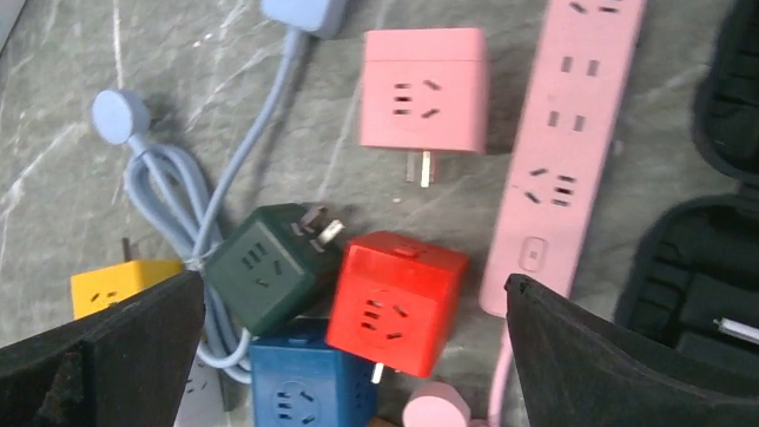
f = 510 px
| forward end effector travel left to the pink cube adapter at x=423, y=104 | 0.123 m |
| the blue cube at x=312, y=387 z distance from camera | 0.282 m |
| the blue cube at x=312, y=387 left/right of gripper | left |
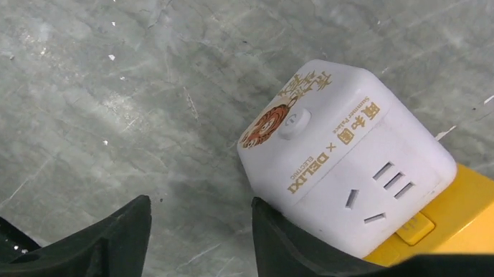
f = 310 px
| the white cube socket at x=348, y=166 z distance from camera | 0.107 m |
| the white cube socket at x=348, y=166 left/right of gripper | right |
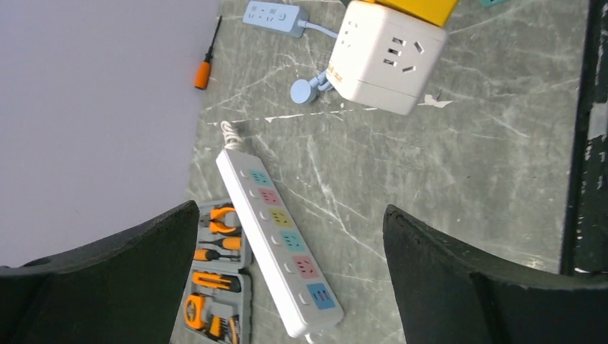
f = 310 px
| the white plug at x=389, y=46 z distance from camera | 0.185 m |
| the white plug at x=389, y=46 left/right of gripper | right |
